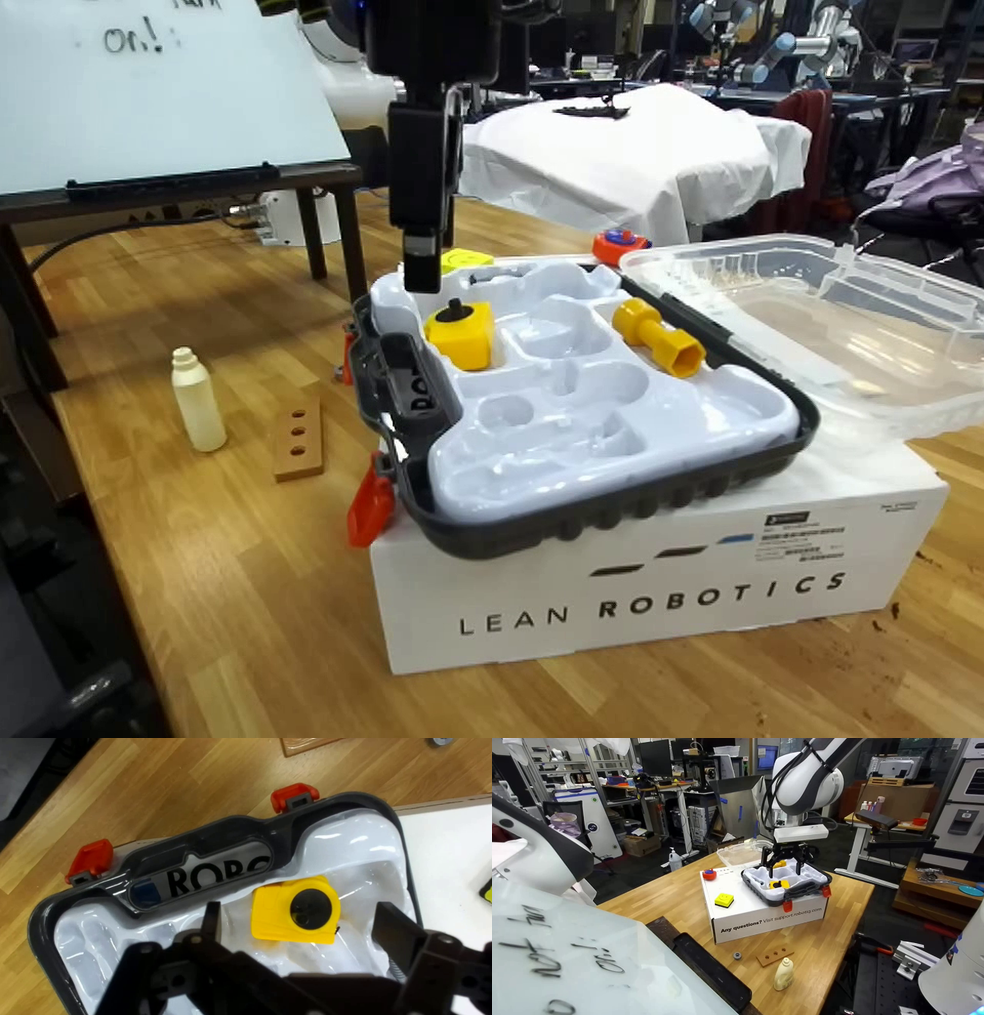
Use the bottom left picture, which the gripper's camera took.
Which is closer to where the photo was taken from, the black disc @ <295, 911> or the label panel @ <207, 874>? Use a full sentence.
Measured from the camera, the closer of the black disc @ <295, 911> and the label panel @ <207, 874> is the black disc.
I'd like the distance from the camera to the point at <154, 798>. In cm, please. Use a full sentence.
The range from the camera to the point at <154, 798> is 33.4 centimeters.
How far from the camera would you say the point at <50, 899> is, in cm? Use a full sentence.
The z-distance from the camera to the point at <50, 899> is 21.1 centimeters.
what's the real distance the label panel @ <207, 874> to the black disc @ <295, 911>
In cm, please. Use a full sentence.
Measured point to point, the label panel @ <207, 874> and the black disc @ <295, 911> are 8.4 centimeters apart.
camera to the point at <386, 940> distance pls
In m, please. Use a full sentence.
The point at <386, 940> is at a depth of 0.146 meters.
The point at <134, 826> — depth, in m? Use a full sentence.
The z-distance from the camera to the point at <134, 826> is 0.344 meters.
